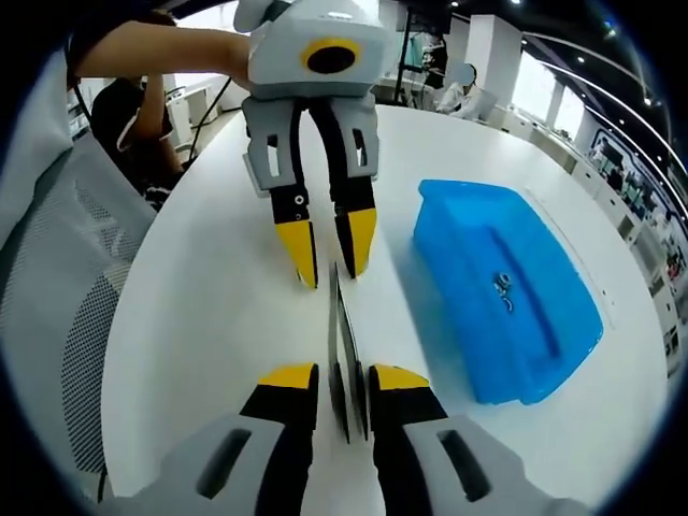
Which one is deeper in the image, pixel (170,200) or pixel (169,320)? Pixel (170,200).
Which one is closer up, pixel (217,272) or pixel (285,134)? Pixel (285,134).
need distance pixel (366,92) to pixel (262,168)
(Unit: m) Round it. 0.08 m.
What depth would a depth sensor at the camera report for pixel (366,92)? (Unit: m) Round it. 0.12 m.
